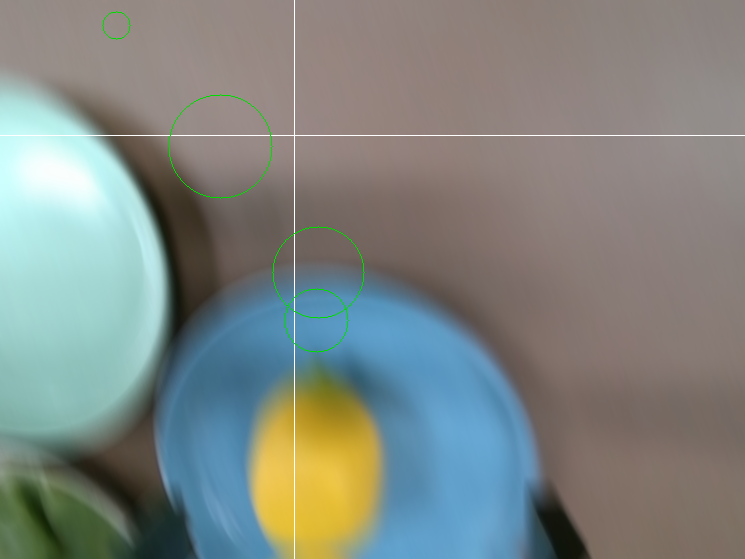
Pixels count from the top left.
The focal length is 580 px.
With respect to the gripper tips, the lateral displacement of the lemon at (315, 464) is 26 mm to the left.
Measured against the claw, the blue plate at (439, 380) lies right.
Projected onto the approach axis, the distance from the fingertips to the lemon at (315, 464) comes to 91 mm.
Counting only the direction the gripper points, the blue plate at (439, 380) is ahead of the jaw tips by 123 mm.
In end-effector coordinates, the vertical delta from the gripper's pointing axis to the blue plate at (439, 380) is 3 mm up.
